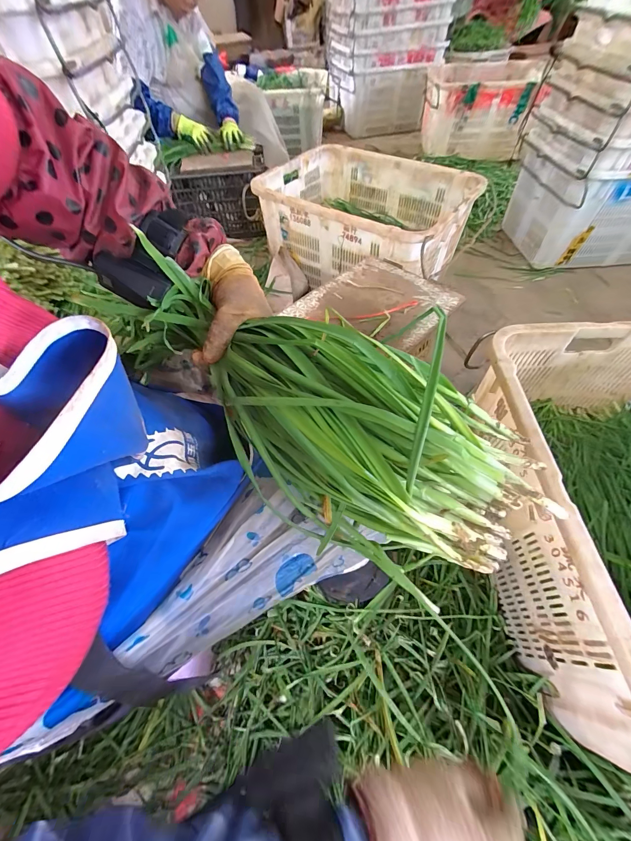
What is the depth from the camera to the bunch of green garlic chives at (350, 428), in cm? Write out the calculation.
Edges: (139, 238), (564, 517)
Actual size parallel to the image plane ≈ 45.3 cm
Size in the image = √((564 - 139)² + (517 - 238)²) = 508 px
Focal length ≈ 310 px
Depth = focal length · actual size / size in the image = 310 · 45.3 / 508 = 27.6 cm
